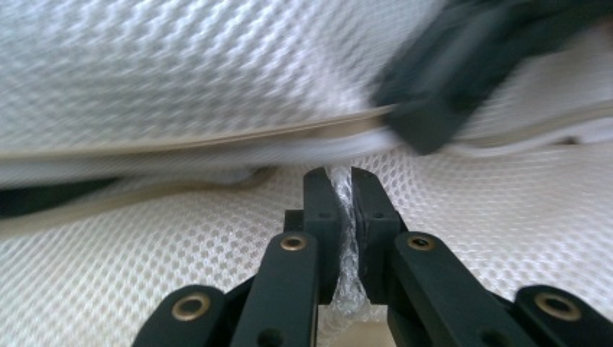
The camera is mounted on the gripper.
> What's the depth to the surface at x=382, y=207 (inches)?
approximately 3.3 inches
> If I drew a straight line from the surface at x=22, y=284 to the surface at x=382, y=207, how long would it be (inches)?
approximately 4.4 inches
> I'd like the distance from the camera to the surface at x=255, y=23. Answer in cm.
approximately 8.0 centimetres
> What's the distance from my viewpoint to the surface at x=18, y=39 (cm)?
approximately 7.4 centimetres
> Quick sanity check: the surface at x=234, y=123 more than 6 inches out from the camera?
no
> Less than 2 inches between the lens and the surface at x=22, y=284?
no
